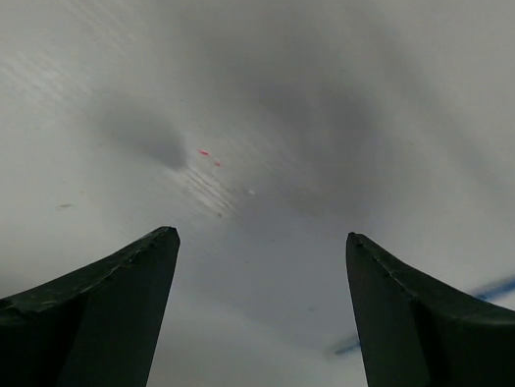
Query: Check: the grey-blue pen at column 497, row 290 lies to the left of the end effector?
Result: no
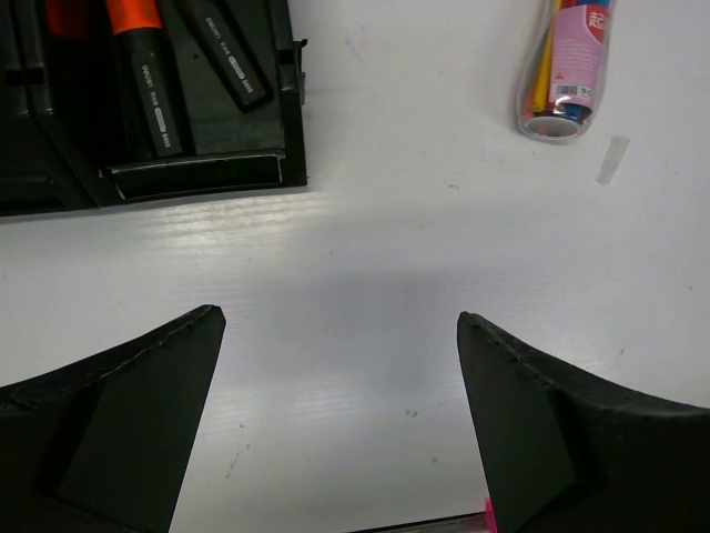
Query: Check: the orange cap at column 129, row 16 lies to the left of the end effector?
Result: yes
